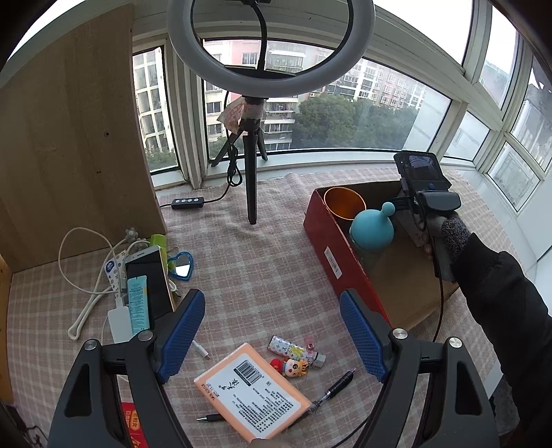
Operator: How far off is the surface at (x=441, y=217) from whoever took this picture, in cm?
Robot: About 23.8 cm.
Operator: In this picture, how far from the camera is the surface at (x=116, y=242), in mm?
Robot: About 320 mm.
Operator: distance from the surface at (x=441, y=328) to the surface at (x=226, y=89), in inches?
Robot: About 21.0 in.
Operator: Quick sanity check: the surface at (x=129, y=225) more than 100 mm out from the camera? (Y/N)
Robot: Y.
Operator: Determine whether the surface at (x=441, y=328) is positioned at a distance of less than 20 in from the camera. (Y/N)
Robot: Y.
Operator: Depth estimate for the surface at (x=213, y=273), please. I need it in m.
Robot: About 0.318 m.
